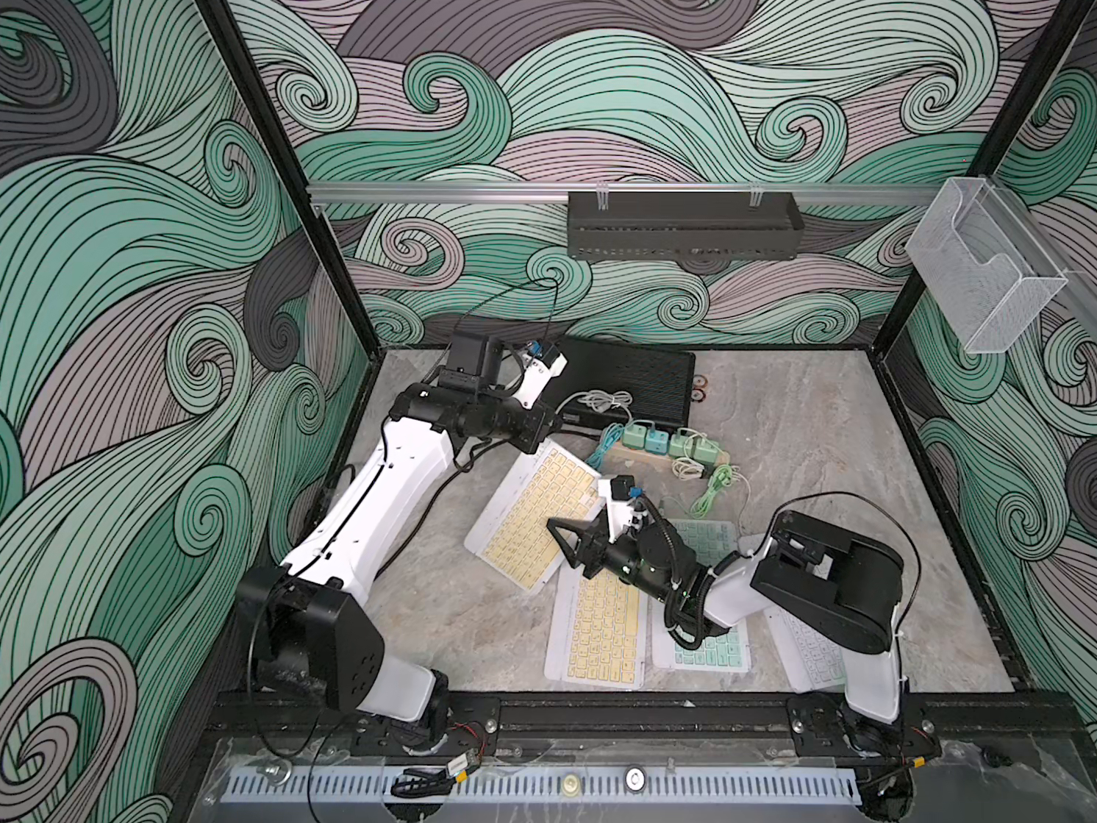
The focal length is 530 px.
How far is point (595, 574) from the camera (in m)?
0.76
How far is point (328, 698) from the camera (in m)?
0.42
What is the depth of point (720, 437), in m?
1.08
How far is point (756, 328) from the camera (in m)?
1.24
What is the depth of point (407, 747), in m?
0.68
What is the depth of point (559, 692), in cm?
78.6
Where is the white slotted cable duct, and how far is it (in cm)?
(238, 783), 71.0 cm
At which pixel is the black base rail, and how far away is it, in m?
(280, 718), 0.762 m
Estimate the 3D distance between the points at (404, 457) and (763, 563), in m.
0.38
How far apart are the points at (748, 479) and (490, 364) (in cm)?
58.3
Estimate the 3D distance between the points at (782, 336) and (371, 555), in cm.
105.3
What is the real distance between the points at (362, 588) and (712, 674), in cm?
56.8
